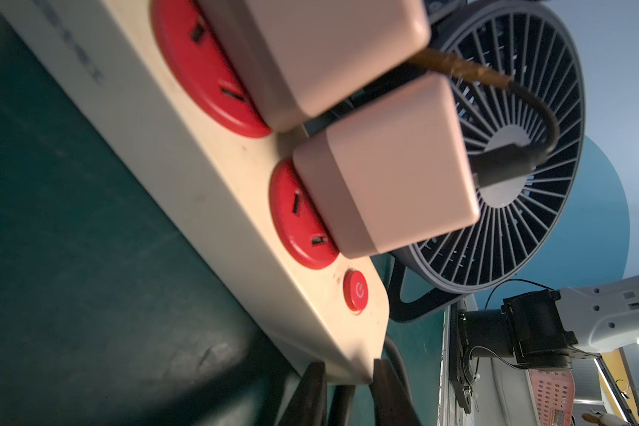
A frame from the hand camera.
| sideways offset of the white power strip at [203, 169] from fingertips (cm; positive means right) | -3.5 |
